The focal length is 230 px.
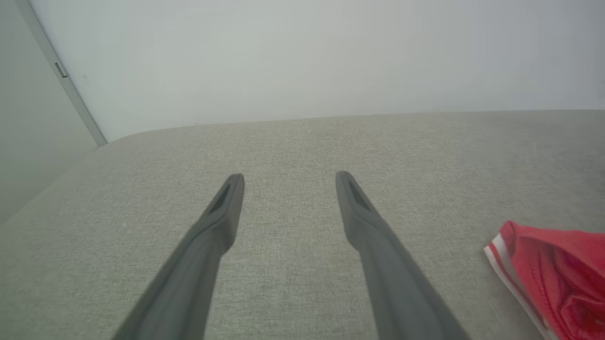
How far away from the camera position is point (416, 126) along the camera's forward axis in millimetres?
372

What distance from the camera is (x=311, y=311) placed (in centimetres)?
15.9

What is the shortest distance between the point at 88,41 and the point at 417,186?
2.458 ft

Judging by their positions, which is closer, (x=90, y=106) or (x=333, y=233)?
(x=333, y=233)

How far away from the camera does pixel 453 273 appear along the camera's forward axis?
6.83 inches

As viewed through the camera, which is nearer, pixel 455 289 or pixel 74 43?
pixel 455 289

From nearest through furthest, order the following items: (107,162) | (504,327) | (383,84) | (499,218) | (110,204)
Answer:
(504,327) → (499,218) → (110,204) → (107,162) → (383,84)

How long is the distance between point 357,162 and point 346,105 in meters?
0.349

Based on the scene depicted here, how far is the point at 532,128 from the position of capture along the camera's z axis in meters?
0.349

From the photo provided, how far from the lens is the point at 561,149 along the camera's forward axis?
0.962 ft

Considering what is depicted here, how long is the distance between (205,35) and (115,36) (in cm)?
21.4

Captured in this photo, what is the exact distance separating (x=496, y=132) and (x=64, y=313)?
532 millimetres

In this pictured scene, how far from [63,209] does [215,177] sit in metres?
0.187

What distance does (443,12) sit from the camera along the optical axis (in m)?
0.485

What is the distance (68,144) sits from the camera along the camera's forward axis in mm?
552

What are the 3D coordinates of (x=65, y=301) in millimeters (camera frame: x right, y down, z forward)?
(-189, 111, 169)

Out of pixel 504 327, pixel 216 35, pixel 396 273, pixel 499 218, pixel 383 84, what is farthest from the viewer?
pixel 383 84

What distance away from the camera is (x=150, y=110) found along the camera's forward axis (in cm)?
61.4

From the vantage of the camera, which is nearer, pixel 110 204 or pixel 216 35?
pixel 110 204

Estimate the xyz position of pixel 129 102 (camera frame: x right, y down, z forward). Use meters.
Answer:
(-0.466, -0.161, 0.600)

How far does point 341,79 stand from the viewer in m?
0.566

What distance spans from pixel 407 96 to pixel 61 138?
2.862ft

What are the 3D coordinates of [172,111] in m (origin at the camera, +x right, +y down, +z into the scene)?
(-0.355, -0.138, 0.617)
